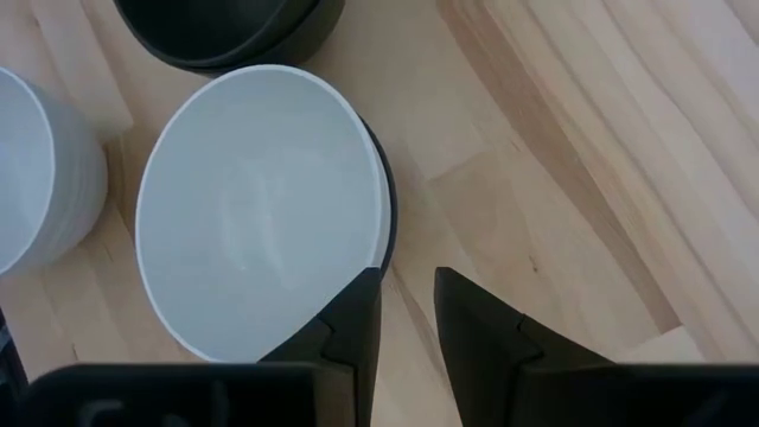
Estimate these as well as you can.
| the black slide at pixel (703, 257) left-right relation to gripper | no black slide in view |
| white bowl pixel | (256, 203) |
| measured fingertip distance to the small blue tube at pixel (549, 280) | not visible |
